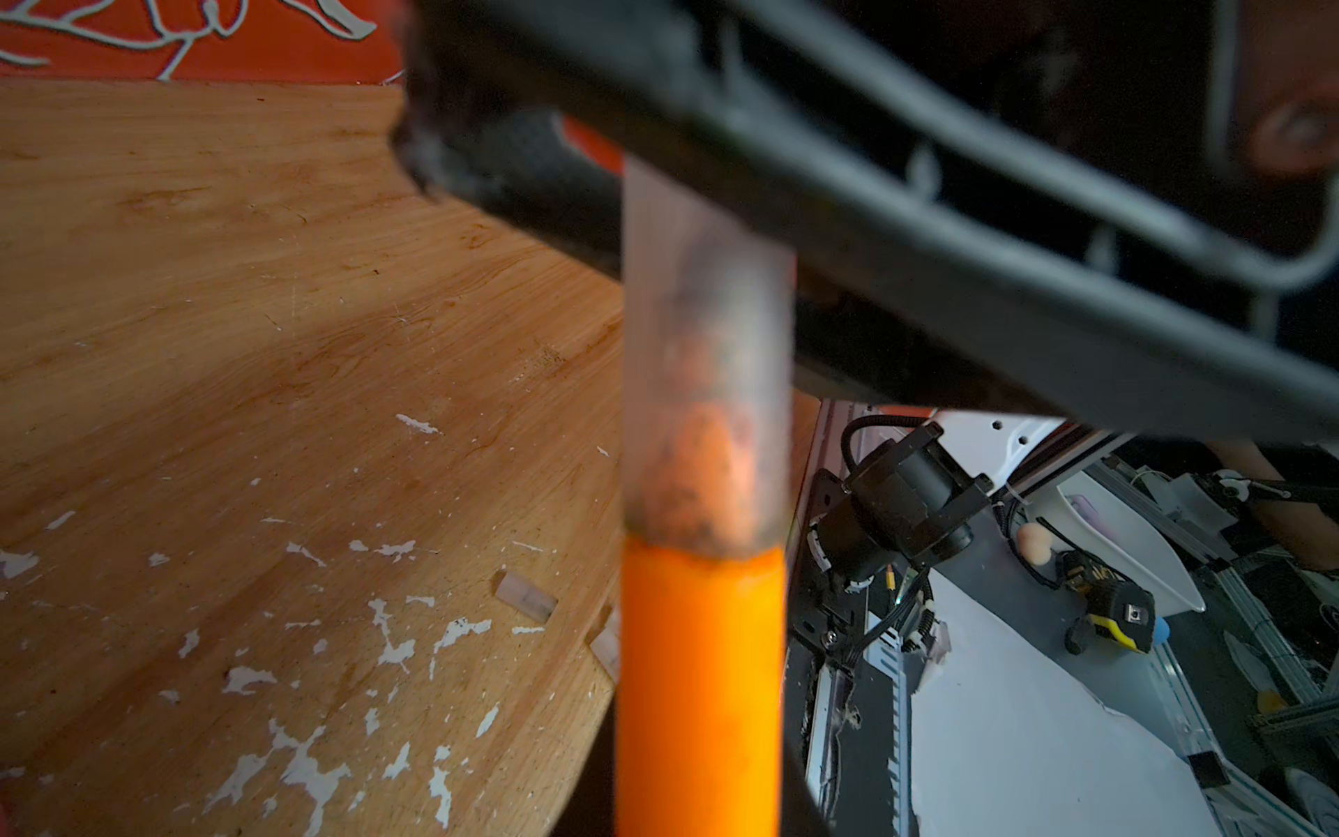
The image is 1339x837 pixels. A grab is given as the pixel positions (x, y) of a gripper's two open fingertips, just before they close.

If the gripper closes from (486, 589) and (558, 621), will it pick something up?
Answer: Yes

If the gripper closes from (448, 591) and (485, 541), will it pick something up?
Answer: No

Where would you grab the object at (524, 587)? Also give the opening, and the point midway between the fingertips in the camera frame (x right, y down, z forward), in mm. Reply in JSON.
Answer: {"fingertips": [[506, 629], [540, 576]], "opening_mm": 36, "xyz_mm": [-96, 114, 289]}

